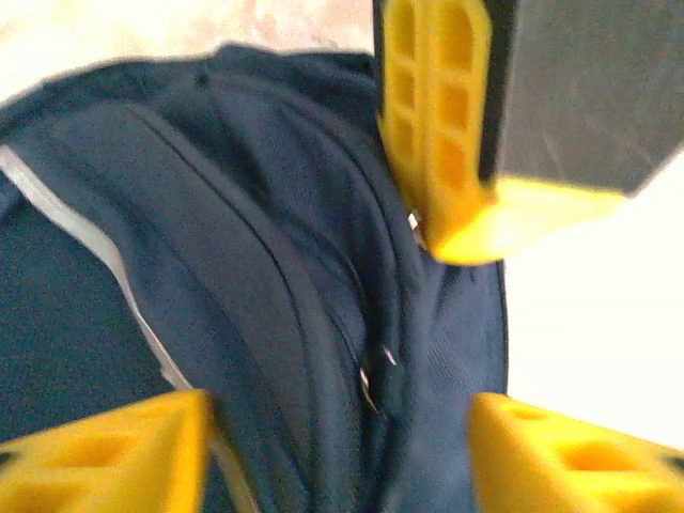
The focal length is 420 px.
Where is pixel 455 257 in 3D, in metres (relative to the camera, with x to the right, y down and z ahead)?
(0.029, -0.001, 0.102)

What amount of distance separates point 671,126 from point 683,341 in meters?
0.178

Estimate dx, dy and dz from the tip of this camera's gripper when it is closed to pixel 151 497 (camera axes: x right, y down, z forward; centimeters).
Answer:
(-3.0, 0.3, -2.9)

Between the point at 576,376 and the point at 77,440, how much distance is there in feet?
0.681

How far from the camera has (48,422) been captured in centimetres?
13.9

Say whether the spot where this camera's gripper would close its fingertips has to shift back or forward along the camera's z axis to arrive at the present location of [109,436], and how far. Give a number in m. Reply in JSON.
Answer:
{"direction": "back", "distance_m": 0.023}

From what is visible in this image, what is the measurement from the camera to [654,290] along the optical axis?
0.210m

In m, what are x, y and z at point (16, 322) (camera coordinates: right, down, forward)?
(-0.117, 0.023, 0.152)

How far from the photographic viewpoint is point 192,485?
0.273ft

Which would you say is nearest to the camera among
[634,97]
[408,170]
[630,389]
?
[634,97]

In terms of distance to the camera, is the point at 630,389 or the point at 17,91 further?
the point at 17,91

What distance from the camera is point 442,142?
8.8 centimetres

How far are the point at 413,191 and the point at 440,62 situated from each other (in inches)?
1.39

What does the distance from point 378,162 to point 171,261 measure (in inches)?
2.61

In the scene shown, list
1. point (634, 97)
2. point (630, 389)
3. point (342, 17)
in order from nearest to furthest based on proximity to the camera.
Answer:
point (634, 97) → point (630, 389) → point (342, 17)

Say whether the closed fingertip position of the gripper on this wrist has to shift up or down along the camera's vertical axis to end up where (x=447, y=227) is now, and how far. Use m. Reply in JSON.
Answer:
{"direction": "up", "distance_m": 0.042}

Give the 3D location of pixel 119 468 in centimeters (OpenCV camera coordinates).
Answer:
(-3.1, 3.0, 6.0)

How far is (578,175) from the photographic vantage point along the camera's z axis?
7.5 cm

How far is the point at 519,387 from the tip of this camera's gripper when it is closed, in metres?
0.142

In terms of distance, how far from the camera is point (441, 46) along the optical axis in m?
0.078

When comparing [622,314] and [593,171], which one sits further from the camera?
[622,314]

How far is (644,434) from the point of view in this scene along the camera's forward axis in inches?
7.45

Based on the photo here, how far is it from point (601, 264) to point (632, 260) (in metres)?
0.016

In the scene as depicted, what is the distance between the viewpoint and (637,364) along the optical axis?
199mm

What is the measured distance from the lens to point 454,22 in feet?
0.243

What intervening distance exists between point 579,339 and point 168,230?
0.195 meters
